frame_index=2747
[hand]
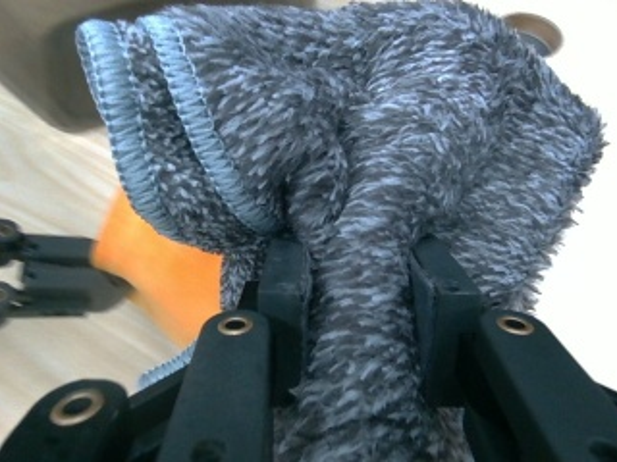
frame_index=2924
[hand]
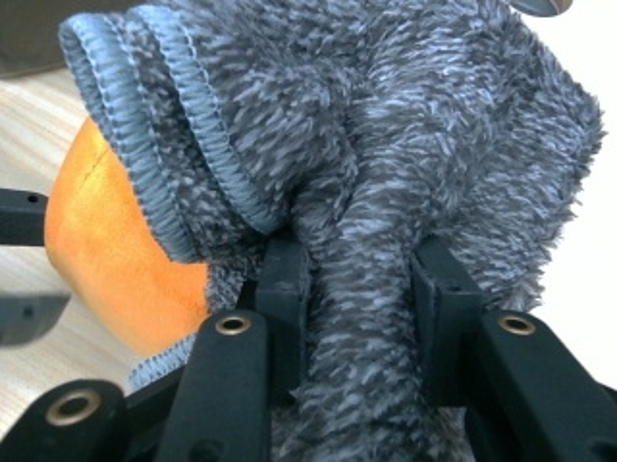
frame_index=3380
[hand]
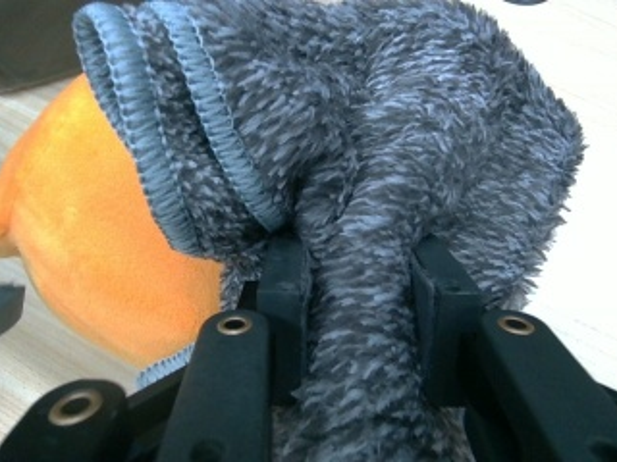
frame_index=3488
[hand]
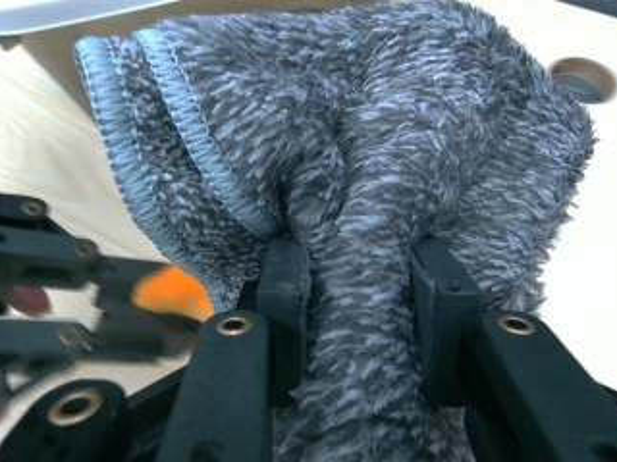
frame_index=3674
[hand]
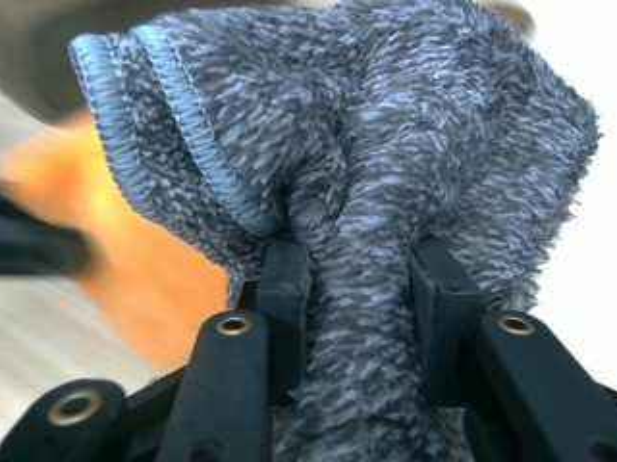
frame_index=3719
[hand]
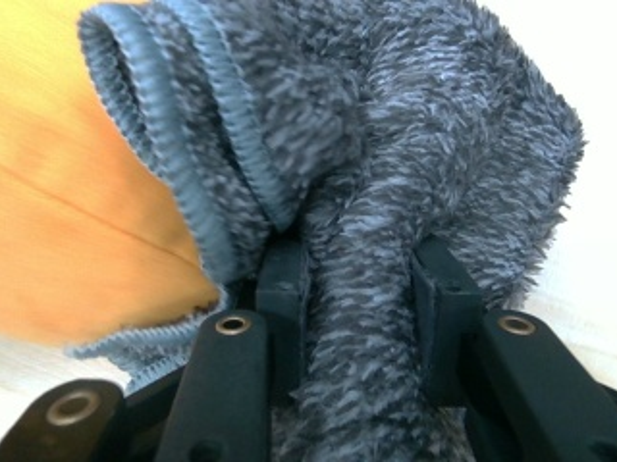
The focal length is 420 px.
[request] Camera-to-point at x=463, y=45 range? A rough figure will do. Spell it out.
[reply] ten centimetres
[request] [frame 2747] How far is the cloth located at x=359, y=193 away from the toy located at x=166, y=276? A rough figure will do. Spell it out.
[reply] nine centimetres
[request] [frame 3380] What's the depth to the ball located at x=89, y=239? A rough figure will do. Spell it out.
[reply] ten centimetres
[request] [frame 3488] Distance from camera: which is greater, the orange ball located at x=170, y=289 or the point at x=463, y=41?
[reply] the orange ball located at x=170, y=289
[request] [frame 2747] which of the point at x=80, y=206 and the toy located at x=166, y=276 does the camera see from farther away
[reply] the point at x=80, y=206
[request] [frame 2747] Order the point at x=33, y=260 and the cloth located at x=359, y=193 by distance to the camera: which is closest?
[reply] the cloth located at x=359, y=193
